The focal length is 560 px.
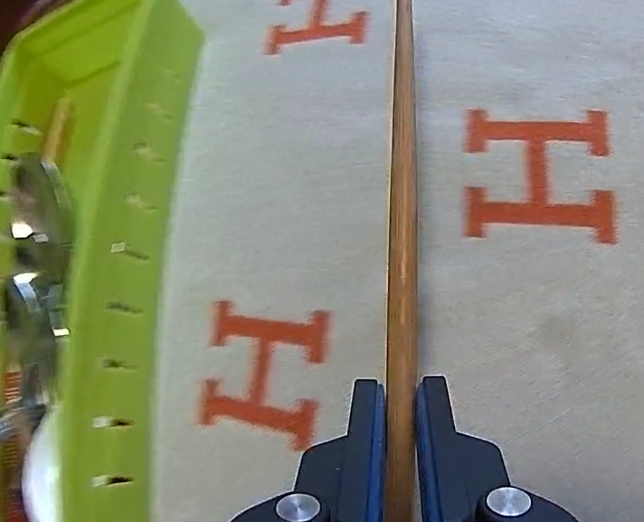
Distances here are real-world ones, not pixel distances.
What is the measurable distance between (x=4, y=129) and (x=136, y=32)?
0.366 feet

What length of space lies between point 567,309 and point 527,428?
0.036 metres

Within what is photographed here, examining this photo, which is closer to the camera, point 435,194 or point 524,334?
point 524,334

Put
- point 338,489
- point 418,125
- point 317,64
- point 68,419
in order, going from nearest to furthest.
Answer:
1. point 338,489
2. point 68,419
3. point 418,125
4. point 317,64

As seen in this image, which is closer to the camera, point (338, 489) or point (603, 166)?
point (338, 489)

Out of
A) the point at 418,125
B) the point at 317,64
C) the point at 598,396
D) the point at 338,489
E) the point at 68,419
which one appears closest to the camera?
the point at 338,489

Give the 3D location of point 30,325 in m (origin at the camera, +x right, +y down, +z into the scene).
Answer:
(-0.132, 0.028, 0.224)

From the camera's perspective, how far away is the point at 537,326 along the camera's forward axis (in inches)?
5.81

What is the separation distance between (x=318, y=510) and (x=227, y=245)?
0.451 feet

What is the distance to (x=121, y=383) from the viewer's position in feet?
0.613

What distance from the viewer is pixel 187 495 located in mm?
184

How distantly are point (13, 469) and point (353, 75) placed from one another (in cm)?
23.3

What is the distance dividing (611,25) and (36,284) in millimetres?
256

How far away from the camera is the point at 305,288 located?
0.185 m

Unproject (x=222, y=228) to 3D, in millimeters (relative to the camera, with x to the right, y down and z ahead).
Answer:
(-38, -12, 208)

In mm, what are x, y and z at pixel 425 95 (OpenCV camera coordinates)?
(35, -58, 186)

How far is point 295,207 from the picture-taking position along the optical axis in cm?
19.6

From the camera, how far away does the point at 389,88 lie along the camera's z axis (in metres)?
0.193

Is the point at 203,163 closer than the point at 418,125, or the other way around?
the point at 418,125

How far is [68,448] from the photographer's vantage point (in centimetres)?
15.8

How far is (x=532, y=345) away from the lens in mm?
147

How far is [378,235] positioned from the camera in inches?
7.01

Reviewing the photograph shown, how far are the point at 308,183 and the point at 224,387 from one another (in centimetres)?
7.7
